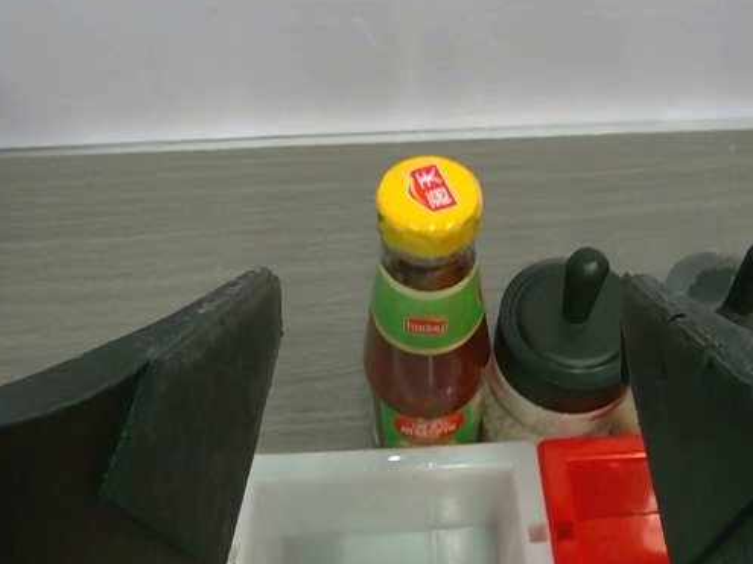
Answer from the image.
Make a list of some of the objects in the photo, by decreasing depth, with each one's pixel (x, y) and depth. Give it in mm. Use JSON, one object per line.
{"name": "jar with black lid", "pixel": [556, 367], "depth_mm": 252}
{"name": "sauce bottle with yellow cap", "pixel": [428, 351], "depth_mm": 225}

